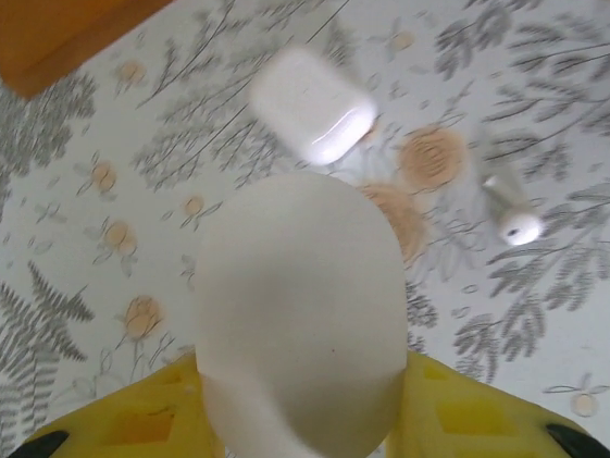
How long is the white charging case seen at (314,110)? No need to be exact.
Roughly 6 cm.
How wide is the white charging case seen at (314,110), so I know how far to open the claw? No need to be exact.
I'd estimate 4 cm.
